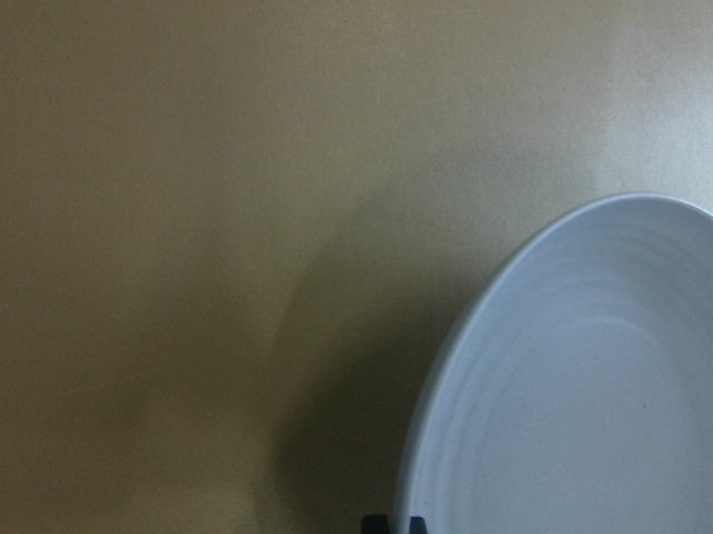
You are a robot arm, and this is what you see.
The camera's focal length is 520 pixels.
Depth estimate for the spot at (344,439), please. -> around 7.2 inches
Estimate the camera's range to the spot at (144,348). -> around 5.9 inches
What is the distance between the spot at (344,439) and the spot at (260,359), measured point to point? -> around 1.7 inches
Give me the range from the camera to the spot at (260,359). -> around 6.6 inches
